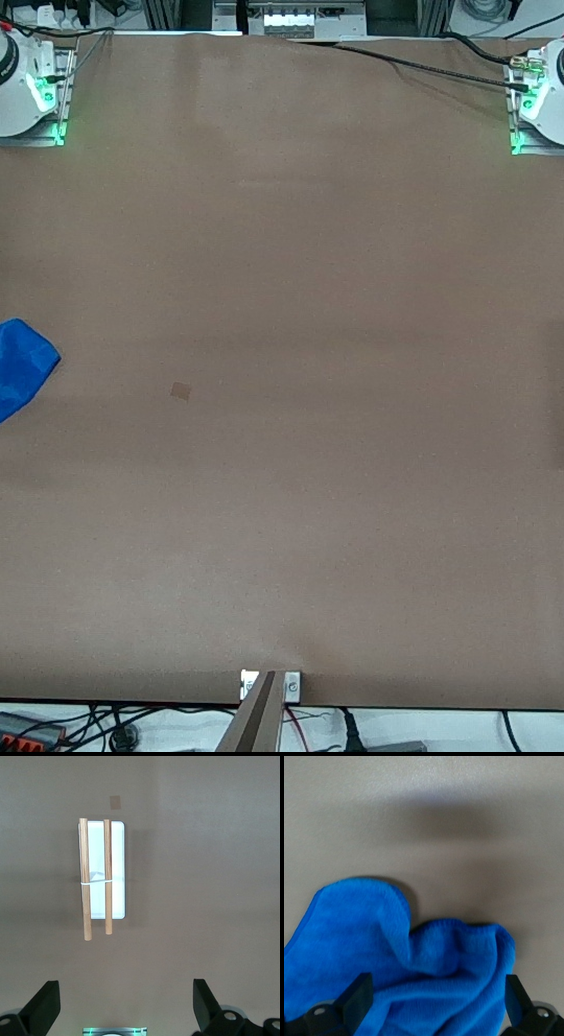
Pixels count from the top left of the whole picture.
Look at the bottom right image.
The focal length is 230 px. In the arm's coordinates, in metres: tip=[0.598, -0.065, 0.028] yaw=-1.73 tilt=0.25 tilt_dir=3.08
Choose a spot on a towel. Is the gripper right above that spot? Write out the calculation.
Towel: at (402, 971)
Going straight down, the gripper lands at: (441, 961)
Gap right in the picture ≈ -0.034 m
Gap up in the picture ≈ -0.011 m
Picture right, in the arm's axes = (cos(yaw), sin(yaw)) = (cos(-1.73), sin(-1.73)) = (-0.159, -0.987)
Picture up, in the arm's axes = (-sin(yaw), cos(yaw)) = (0.987, -0.159)
Move = gap right × picture right + gap up × picture up = -0.034 × (-0.159, -0.987) + (-0.011) × (0.987, -0.159) = (-0.005, 0.035) m
Goal = tip + move = (0.598, -0.065) + (-0.005, 0.035) = (0.593, -0.030) m
Distance to move = √((-0.005)² + 0.035²) = 0.035 m
Lined up (within 0.02 m)? 0.035 ≥ 0.02, so no
